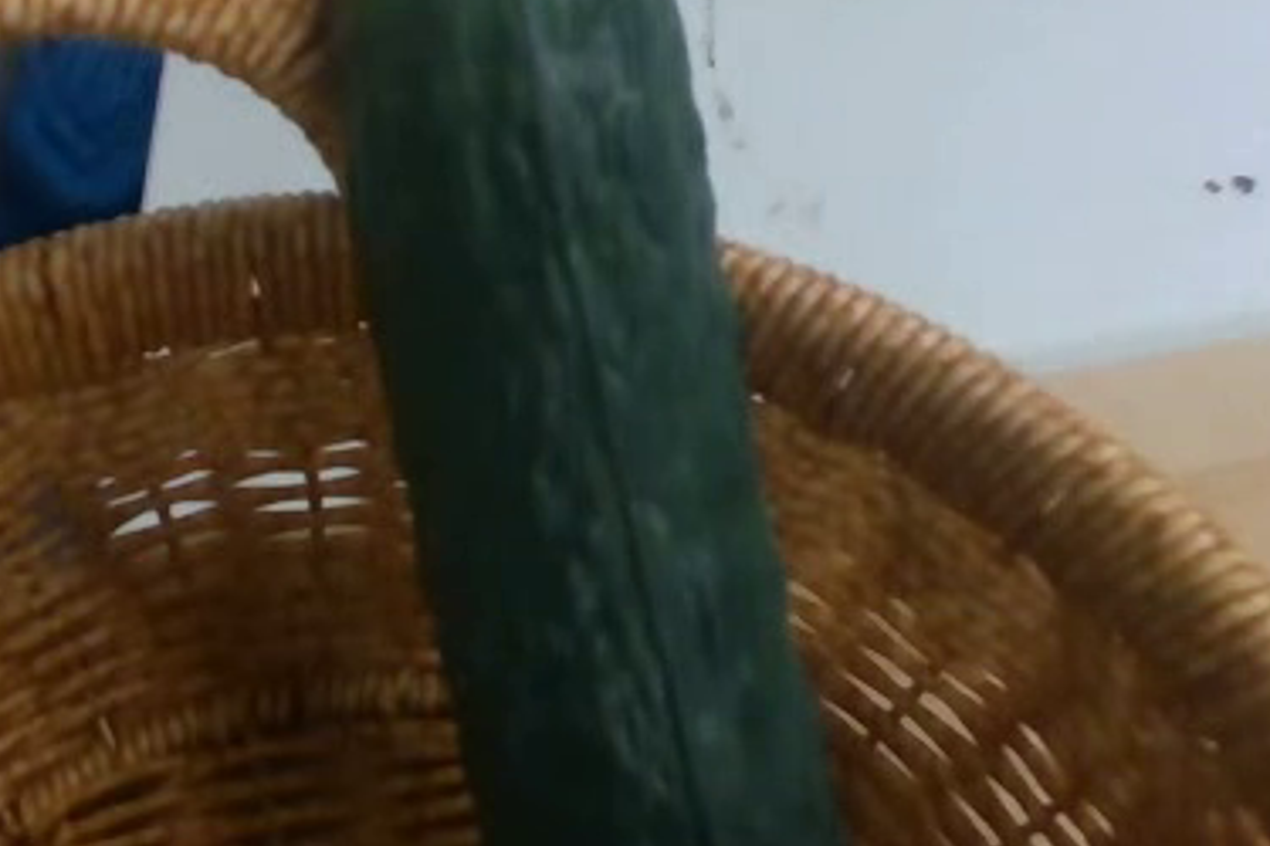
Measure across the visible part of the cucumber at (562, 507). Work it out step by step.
Real size ~ 3.7 cm
Endpoints: (419, 536), (758, 468)
Size in the image = sqrt((758 - 419)**2 + (536 - 468)**2) = 346 px
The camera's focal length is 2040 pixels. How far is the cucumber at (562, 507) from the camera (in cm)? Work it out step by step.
Distance = focal length * real size / size in the image = 2040 * 3.7 / 346 = 21.8 cm
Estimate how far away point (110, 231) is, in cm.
25.9
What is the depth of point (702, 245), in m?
0.21
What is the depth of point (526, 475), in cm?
20.9
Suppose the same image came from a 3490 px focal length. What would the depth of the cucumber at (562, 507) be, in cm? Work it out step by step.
Distance = focal length * real size / size in the image = 3490 * 3.7 / 346 = 37.3 cm
